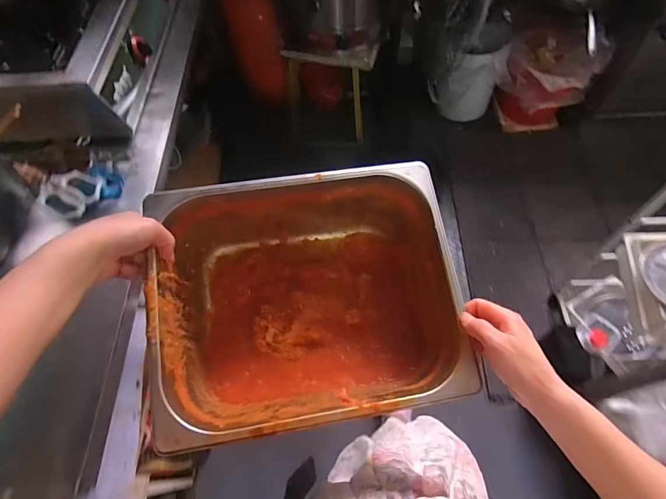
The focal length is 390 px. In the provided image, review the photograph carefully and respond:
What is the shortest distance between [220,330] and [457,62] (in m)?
1.55

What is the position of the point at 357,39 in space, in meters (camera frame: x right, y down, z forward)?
(0.092, -0.778, 1.456)

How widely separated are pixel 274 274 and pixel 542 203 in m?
1.48

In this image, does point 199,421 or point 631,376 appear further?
point 631,376

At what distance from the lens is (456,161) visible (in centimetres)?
179.6

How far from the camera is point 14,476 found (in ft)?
2.01

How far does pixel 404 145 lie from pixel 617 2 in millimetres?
894

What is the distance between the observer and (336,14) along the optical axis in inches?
54.30

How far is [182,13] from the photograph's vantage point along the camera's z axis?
1.19 meters

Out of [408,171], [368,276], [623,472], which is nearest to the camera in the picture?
[623,472]

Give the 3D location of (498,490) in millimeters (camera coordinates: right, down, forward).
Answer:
(474, 689, 1121)

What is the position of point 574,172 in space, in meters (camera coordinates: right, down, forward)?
(1.005, -0.320, 1.634)

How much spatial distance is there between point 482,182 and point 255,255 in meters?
1.42

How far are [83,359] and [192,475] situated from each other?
0.71 meters

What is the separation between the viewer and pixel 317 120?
1.91 meters

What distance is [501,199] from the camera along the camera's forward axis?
1.64 meters

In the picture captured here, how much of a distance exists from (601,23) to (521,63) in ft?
1.01

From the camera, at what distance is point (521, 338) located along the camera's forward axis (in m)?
0.36

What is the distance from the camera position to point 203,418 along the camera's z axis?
15.50 inches

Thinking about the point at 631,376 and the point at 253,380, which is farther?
the point at 631,376

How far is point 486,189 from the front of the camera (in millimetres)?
1684

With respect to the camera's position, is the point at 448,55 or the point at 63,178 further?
the point at 448,55

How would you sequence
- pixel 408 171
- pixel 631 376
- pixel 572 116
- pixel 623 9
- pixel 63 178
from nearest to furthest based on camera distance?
pixel 408 171, pixel 63 178, pixel 631 376, pixel 623 9, pixel 572 116
